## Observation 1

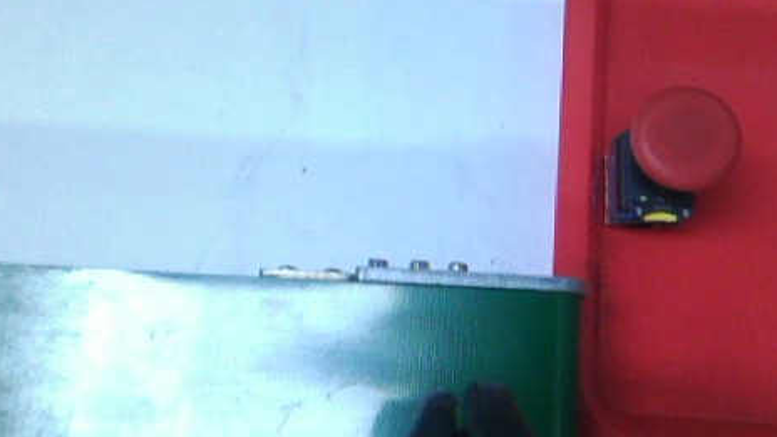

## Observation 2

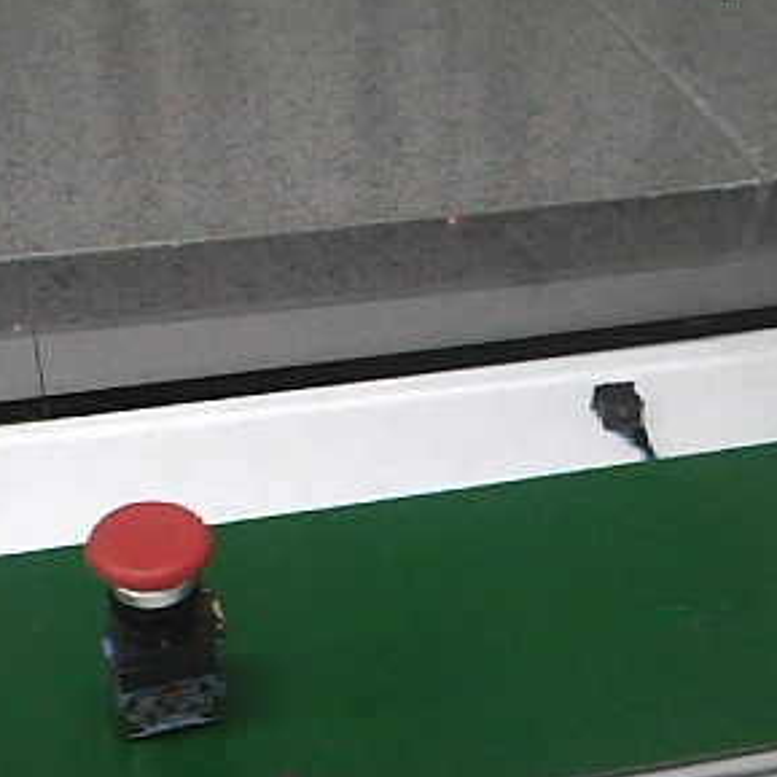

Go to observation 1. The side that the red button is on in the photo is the right.
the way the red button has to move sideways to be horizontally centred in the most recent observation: right.
